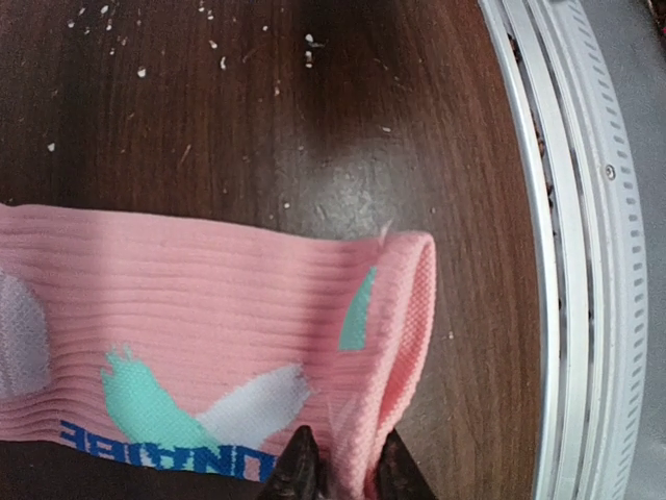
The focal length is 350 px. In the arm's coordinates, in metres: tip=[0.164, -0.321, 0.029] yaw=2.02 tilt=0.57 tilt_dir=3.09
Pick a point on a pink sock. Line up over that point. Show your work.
Pink sock: at (200, 339)
Where the gripper would land: (345, 442)
Error right in the picture ≈ -0.042 m
Error up in the picture ≈ 0.029 m
Picture right, in the arm's axes = (cos(yaw), sin(yaw)) = (cos(2.02), sin(2.02)) = (-0.434, 0.901)
Picture up, in the arm's axes = (-sin(yaw), cos(yaw)) = (-0.901, -0.434)
Move = error right × picture right + error up × picture up = -0.042 × (-0.434, 0.901) + 0.029 × (-0.901, -0.434) = (-0.008, -0.050) m
Goal = tip + move = (0.164, -0.321) + (-0.008, -0.050) = (0.156, -0.371) m
Length of the move = √((-0.008)² + (-0.050)²) = 0.051 m
Lined up already (within 0.02 m)? 0.051 ≥ 0.02, so no
